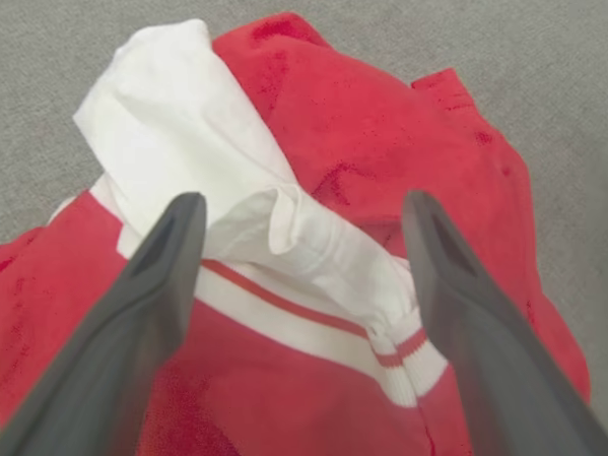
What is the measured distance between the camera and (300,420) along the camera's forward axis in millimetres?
146

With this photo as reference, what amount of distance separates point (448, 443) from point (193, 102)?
119mm

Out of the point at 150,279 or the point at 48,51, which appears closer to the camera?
the point at 150,279

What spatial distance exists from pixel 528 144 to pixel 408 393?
0.20 meters

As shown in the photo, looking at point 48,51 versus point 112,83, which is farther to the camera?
point 48,51

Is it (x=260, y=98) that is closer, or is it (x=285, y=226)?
(x=285, y=226)

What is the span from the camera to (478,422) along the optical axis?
0.07m

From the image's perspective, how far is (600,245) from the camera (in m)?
0.27

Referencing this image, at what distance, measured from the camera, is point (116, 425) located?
6.7 cm

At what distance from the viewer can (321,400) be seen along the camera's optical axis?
14.5 centimetres

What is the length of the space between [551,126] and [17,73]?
0.999 feet

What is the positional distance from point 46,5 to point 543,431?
317 mm

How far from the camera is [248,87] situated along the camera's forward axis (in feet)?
0.53

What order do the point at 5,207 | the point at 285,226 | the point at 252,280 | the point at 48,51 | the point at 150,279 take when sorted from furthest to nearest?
1. the point at 48,51
2. the point at 5,207
3. the point at 252,280
4. the point at 285,226
5. the point at 150,279

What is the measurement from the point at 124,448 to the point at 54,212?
0.17m

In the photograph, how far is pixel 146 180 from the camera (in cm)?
15.1

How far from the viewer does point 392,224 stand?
0.15 meters

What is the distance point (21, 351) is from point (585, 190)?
0.28 m

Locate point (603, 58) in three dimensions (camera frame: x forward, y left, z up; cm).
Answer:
(34.1, -21.8, 12.3)

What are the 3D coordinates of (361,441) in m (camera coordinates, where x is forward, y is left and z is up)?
(0.142, -0.016, -0.058)

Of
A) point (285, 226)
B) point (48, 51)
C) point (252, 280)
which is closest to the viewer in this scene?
point (285, 226)

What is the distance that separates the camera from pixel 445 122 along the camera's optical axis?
0.523 ft

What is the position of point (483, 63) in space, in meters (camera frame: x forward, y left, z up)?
(0.310, -0.117, 0.107)
